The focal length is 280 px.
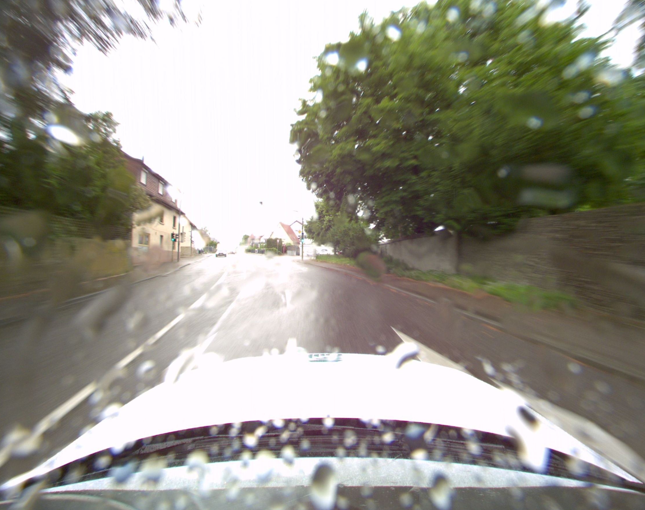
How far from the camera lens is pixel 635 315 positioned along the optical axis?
221 inches

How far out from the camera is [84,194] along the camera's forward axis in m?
11.6

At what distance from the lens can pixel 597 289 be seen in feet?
20.9

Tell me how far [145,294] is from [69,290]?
2.84 metres

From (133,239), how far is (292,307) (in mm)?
20549

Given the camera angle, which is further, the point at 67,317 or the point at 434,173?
the point at 434,173

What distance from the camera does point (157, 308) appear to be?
291 inches

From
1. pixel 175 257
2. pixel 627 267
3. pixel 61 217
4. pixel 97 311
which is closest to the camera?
pixel 627 267

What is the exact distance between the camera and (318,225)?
35.8 m

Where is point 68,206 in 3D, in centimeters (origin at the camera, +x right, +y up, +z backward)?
(-1205, 226, -1290)

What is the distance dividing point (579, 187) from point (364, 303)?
8.19 meters

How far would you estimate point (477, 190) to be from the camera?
853 centimetres

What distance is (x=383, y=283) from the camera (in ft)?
37.0

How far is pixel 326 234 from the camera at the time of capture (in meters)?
35.1

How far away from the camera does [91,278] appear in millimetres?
13058

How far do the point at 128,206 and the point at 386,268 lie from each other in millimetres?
16280

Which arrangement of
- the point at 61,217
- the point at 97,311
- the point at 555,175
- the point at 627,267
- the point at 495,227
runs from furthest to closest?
the point at 61,217
the point at 495,227
the point at 555,175
the point at 97,311
the point at 627,267

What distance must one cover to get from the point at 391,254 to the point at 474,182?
1452 centimetres

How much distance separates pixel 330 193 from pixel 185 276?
1161 centimetres

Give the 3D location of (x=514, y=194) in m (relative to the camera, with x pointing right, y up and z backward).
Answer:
(5.75, 1.80, -8.52)

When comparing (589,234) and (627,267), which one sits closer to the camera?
(627,267)

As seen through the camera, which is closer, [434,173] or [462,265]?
[434,173]

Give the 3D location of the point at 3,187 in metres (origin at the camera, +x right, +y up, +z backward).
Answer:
(-11.00, 2.28, -9.30)
